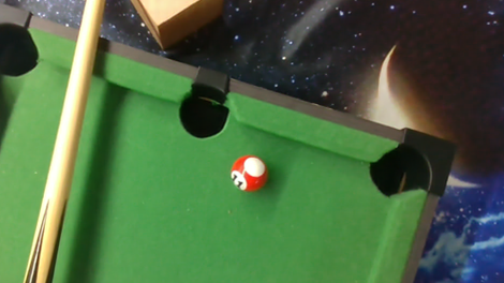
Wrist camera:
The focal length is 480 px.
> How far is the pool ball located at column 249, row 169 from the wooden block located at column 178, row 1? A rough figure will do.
0.13 m.
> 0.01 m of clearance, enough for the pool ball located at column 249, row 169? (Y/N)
N.
